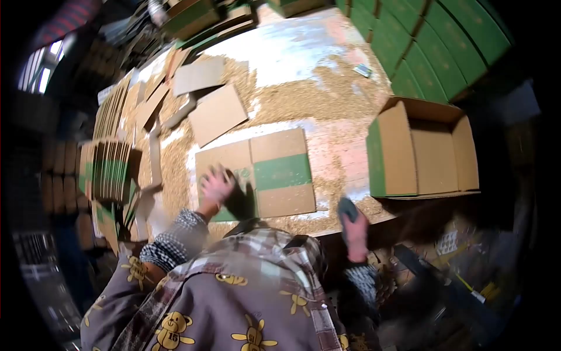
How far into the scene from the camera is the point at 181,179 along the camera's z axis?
0.657 metres

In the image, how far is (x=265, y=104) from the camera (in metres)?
0.603

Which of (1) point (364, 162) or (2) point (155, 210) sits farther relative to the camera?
(2) point (155, 210)

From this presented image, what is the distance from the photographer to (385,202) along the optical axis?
19.26 inches

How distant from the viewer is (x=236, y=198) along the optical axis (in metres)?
1.285

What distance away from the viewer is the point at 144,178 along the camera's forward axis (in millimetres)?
648

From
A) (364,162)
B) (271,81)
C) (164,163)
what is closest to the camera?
(364,162)

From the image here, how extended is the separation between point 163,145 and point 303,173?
642mm

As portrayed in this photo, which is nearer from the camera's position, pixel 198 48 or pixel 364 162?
pixel 364 162

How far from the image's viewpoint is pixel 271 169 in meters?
0.580

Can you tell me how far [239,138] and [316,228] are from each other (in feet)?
1.303

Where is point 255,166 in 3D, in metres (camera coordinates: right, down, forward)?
(-0.070, -0.031, 0.594)

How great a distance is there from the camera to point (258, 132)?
0.601 m

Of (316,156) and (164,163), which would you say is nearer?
(316,156)

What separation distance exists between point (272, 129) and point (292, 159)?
125 millimetres

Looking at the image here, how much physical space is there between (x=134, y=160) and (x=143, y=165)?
0.056m

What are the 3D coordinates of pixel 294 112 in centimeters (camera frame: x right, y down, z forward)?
(6.1, -21.2, 57.5)

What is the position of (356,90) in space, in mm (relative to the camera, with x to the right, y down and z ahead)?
(280, -297, 530)

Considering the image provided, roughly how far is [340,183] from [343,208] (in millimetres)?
126

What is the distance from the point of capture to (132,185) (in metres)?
0.623

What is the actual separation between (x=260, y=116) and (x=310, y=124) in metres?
0.176

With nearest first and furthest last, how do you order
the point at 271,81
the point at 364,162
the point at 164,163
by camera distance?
1. the point at 364,162
2. the point at 271,81
3. the point at 164,163

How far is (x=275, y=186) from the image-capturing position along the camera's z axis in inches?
22.42
